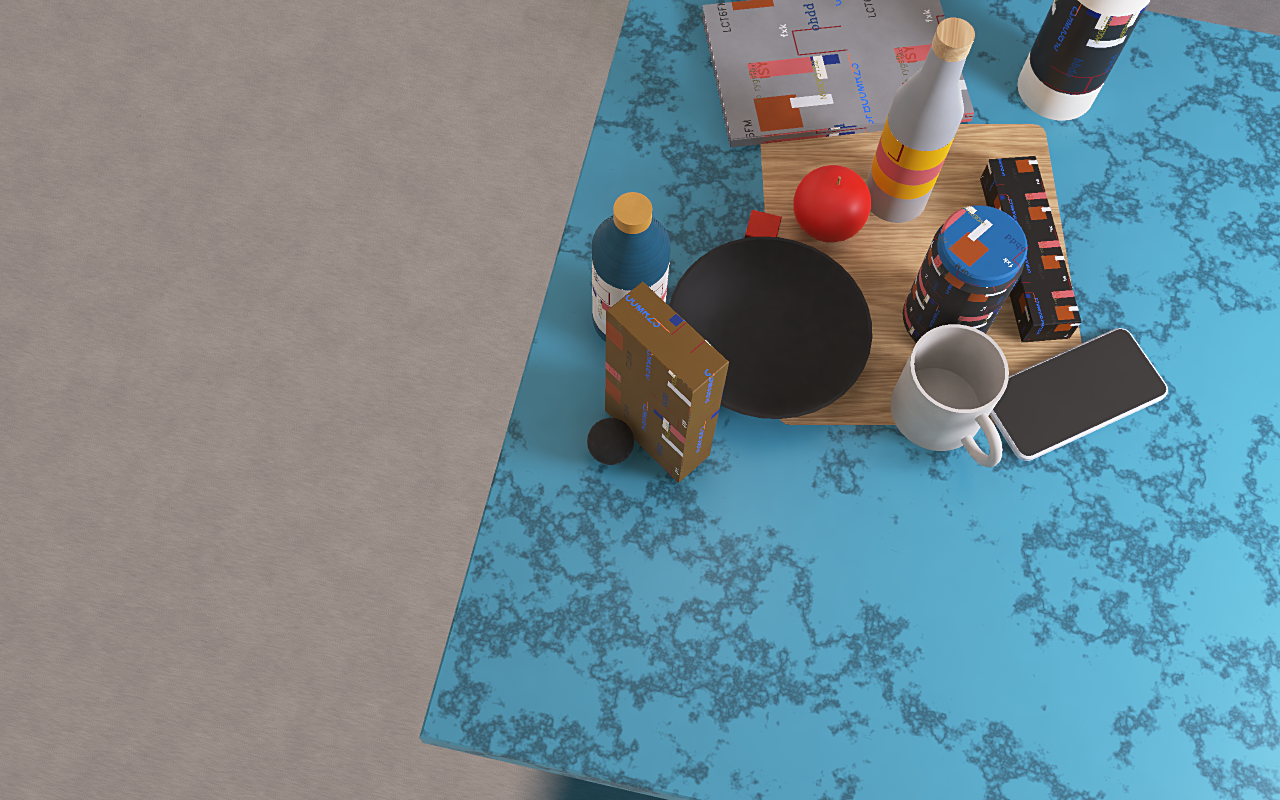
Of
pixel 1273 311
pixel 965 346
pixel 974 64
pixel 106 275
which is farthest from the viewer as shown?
pixel 106 275

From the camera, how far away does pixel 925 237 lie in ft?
3.998

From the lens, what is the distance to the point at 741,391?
1.140 meters

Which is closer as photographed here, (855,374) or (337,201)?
(855,374)

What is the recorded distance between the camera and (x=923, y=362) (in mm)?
1143

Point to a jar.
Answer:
(966, 271)

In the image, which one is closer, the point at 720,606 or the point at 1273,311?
the point at 720,606

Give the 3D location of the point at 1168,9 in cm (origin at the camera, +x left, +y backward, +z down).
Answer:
(-90.6, -224.6, -66.9)

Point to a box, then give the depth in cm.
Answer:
(662,380), 97.5 cm

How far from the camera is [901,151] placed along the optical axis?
1.130 metres

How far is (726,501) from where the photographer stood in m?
1.106

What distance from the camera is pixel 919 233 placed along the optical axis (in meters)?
1.220

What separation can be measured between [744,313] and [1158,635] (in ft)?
1.439

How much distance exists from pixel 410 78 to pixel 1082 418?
53.92 inches

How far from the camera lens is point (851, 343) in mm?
1144

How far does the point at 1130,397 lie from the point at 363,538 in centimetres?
107.2

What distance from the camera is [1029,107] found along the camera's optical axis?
128.3 centimetres

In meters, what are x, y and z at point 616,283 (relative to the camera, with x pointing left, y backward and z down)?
(0.019, -1.058, -0.094)

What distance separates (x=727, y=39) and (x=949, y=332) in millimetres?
396
